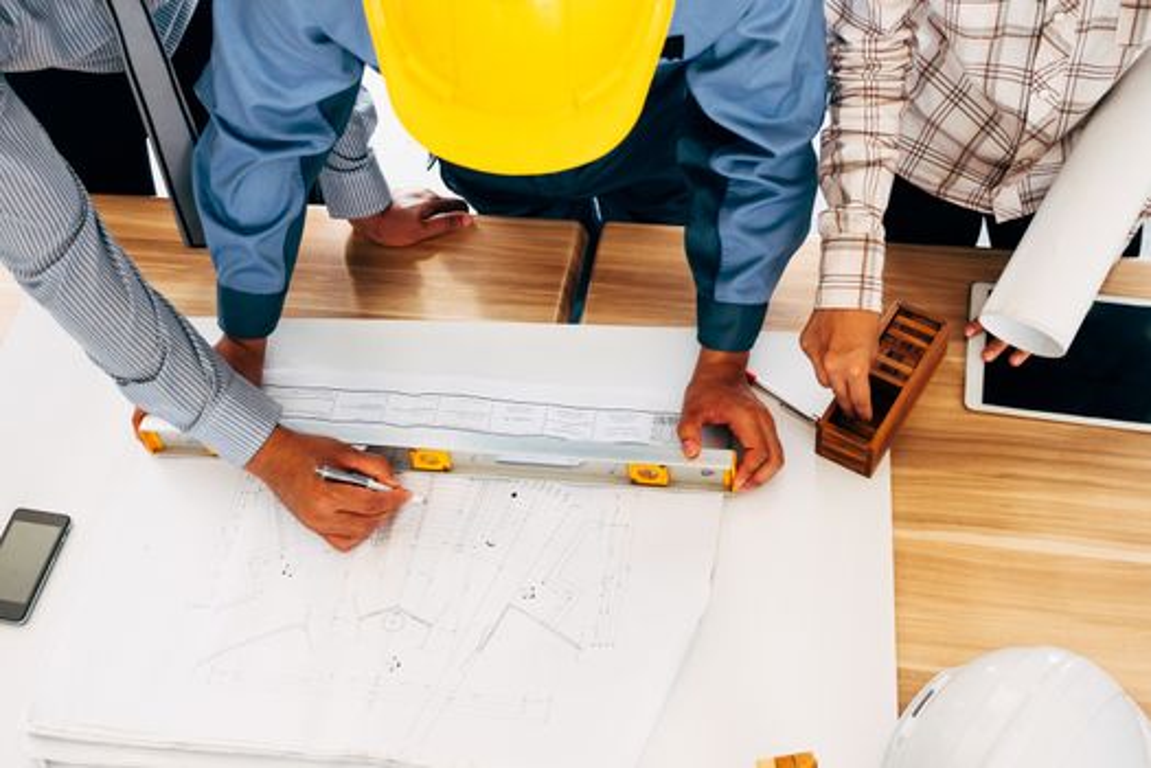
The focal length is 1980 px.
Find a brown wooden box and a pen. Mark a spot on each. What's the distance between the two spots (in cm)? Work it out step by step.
Brown wooden box: at (886, 389), depth ≈ 199.4 cm
Pen: at (358, 481), depth ≈ 197.1 cm
Gap in the image plane ≈ 53.8 cm
Depth gap = 199.4 - 197.1 = 2.3 cm
Total distance = √(gap in the image plane² + depth gap²) = √(53.8² + 2.3²) = 53.8 cm
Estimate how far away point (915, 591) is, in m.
1.92
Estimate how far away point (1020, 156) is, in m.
2.07
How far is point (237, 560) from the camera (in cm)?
196.1
